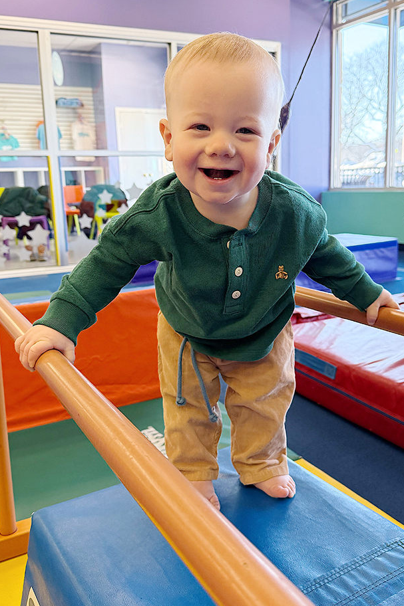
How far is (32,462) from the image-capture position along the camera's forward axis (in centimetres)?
170

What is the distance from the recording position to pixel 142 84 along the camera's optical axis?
15.5 feet

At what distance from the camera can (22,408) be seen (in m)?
1.94

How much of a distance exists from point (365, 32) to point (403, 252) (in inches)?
99.8

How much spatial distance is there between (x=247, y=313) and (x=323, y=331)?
62.7 inches

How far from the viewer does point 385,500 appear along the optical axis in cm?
150

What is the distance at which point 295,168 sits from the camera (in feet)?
20.2

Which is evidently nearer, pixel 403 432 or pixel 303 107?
pixel 403 432

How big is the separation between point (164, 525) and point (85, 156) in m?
4.37

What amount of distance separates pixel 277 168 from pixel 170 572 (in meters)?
5.25

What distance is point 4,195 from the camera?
13.6ft

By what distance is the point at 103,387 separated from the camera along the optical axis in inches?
81.2

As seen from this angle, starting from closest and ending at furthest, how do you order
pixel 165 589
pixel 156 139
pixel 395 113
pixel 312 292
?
pixel 165 589
pixel 312 292
pixel 156 139
pixel 395 113

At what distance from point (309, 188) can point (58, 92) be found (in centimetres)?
319

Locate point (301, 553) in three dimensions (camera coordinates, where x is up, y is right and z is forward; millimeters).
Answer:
(-364, 145, 798)

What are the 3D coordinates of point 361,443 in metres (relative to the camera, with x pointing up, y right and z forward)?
(-0.47, 0.53, 1.81)

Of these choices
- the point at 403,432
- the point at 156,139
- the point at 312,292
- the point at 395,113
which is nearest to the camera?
the point at 312,292

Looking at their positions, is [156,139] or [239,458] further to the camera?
[156,139]

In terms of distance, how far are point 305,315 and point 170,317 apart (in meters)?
1.73

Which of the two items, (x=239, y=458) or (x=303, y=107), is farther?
(x=303, y=107)

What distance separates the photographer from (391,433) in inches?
70.2

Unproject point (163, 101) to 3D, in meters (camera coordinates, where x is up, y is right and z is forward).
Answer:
(1.77, -0.34, 4.74)

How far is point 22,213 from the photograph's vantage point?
4220 millimetres
